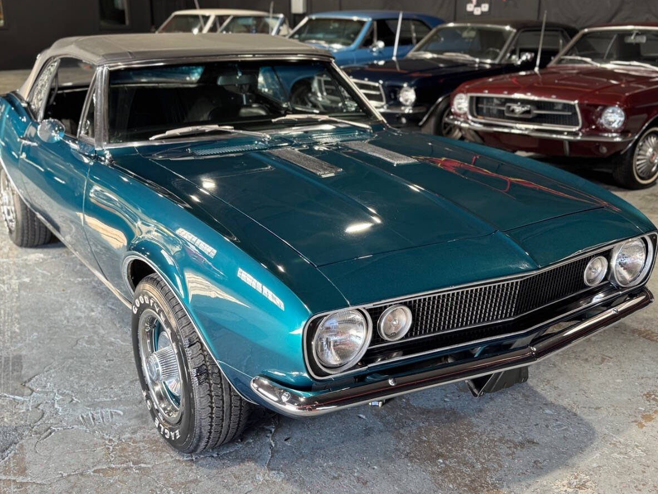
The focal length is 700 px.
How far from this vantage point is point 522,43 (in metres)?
8.31

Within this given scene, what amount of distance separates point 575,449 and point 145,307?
1.66 meters

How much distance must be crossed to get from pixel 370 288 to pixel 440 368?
37 cm

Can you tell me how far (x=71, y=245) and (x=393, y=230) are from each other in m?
1.89

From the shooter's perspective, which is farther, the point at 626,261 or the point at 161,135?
the point at 161,135

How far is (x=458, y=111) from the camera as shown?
665 centimetres

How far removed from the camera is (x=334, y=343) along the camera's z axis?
206 cm

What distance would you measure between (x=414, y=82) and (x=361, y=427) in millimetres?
5207

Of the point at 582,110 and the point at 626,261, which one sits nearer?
the point at 626,261

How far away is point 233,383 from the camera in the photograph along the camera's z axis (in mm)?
2198

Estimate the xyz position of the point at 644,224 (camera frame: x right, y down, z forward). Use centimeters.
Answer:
(122, -9, 270)

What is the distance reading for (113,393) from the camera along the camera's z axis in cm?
293

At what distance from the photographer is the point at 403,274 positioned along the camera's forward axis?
214 cm

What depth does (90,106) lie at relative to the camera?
10.5 ft

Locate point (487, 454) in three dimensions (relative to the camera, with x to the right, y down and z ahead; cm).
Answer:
(58, 76, 255)

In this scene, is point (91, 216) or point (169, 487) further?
point (91, 216)

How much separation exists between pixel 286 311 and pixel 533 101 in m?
4.74

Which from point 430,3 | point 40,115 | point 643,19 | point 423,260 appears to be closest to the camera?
point 423,260

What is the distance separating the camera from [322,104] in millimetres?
3810

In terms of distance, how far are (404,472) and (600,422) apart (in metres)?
0.87

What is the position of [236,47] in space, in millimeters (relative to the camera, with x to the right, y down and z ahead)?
(-463, -994, 3472)

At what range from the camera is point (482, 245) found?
232 centimetres

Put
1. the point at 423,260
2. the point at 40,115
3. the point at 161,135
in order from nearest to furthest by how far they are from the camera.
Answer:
the point at 423,260
the point at 161,135
the point at 40,115
